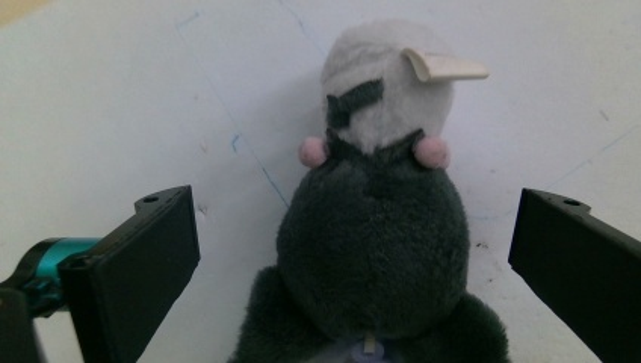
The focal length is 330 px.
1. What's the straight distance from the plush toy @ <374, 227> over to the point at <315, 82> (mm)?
Around 93 millimeters.
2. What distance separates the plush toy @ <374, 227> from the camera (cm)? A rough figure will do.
Around 9 centimeters.
